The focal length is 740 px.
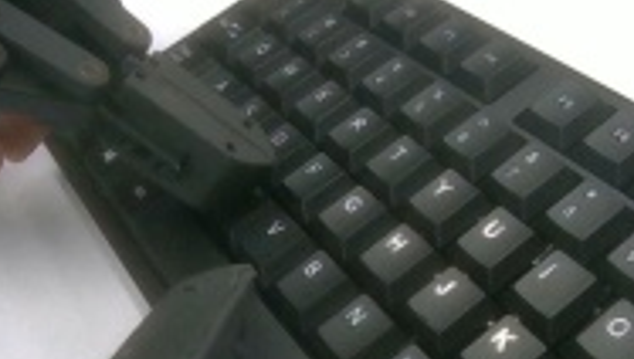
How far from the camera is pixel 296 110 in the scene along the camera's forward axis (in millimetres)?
222

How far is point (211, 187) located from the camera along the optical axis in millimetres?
197

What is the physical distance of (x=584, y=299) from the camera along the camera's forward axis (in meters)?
0.148

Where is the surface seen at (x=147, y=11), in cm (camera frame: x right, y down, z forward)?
(-7.0, -6.9, 33.0)

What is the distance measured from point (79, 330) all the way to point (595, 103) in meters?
0.156

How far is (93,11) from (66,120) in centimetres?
3.4

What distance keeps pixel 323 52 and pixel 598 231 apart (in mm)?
112

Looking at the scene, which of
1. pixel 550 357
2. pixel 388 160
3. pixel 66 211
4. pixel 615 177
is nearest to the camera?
pixel 550 357

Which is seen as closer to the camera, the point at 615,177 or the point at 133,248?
the point at 615,177

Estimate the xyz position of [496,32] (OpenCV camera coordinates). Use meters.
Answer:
(0.053, -0.043, 0.219)

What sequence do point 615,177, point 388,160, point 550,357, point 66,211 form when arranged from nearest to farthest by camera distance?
point 550,357
point 615,177
point 388,160
point 66,211

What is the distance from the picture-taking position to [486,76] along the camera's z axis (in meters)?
0.203

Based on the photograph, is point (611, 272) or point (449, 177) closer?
point (611, 272)

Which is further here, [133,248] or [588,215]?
[133,248]

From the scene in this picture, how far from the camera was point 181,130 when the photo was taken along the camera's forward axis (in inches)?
7.55

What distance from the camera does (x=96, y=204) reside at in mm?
231

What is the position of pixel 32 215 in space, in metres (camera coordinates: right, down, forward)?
(-0.096, 0.013, 0.260)

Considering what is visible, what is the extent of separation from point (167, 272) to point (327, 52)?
0.285 ft

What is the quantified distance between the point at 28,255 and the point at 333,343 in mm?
129

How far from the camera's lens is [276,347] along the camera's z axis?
0.555 ft

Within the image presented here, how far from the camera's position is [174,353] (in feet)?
0.250

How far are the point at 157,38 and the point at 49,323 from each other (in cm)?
13.3

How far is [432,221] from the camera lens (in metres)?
0.175
